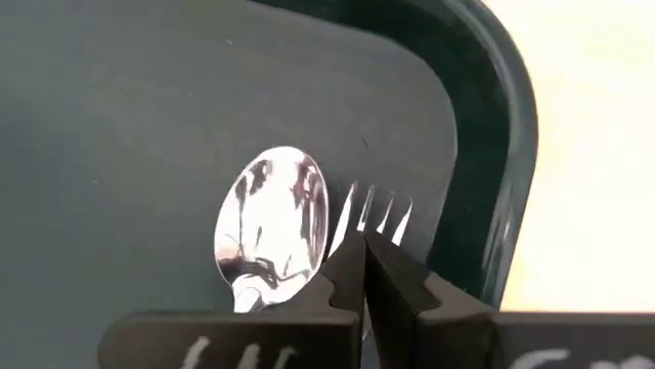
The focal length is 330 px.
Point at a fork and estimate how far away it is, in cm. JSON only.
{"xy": [344, 218], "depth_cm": 12.1}
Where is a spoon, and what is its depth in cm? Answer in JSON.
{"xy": [271, 223], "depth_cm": 11.6}
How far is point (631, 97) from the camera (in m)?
0.123
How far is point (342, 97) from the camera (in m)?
0.127
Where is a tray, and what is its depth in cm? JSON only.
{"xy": [156, 88], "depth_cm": 12.9}
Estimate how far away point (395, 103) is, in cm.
12.6
